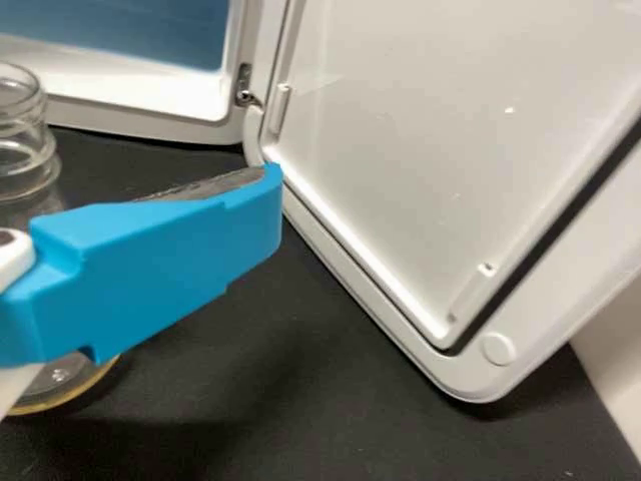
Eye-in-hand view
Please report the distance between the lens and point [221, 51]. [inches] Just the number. 18
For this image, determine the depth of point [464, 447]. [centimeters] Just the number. 23
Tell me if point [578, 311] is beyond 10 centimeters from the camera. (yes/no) yes
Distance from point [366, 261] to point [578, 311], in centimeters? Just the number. 12
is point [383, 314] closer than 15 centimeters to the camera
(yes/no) no
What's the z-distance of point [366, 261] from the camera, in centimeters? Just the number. 27
